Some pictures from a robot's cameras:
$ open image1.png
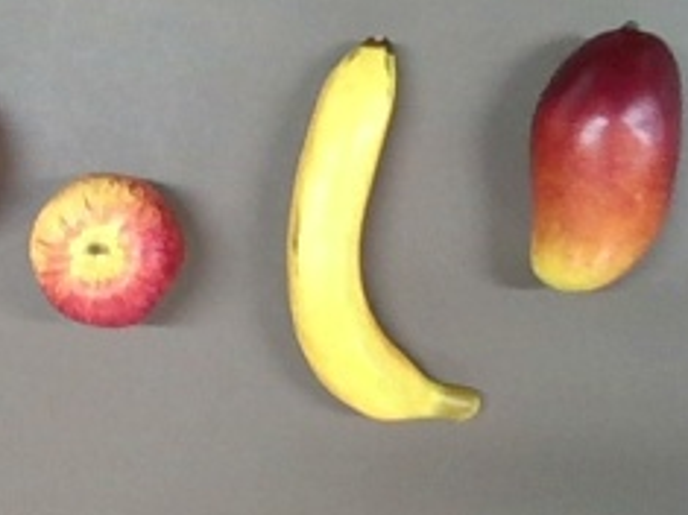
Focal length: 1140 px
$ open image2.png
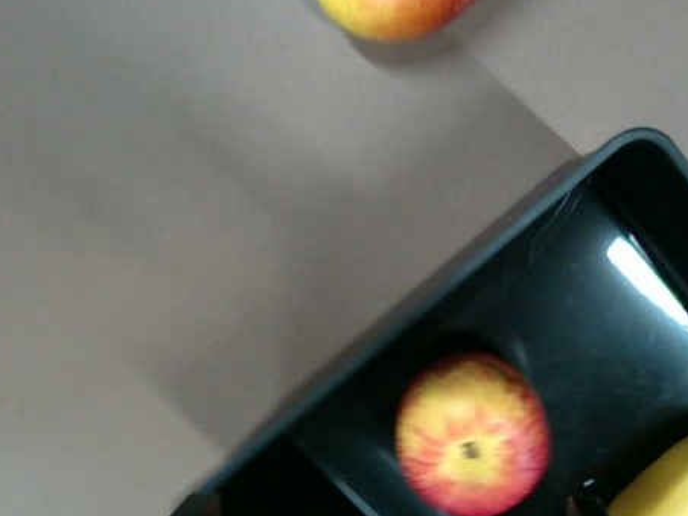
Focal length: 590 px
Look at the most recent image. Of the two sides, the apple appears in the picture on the right.
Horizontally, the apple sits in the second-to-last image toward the left.
